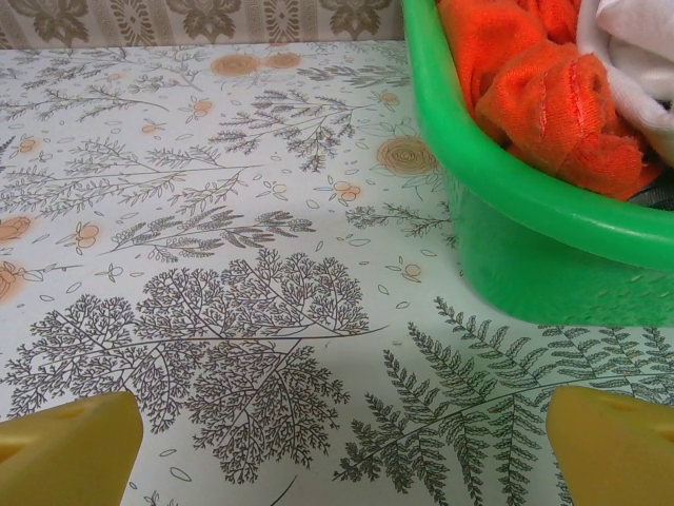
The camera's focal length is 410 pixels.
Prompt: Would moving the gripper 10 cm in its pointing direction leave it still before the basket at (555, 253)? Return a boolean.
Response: false

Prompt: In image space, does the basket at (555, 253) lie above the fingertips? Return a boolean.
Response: true

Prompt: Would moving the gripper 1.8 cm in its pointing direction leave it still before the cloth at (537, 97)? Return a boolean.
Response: true

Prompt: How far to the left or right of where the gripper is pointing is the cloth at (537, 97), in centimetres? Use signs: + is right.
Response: 4.6

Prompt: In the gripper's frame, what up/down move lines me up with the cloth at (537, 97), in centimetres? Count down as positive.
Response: -6.4

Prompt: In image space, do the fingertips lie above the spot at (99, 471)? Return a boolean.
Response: true

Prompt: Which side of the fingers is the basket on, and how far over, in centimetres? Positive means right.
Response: 6.8

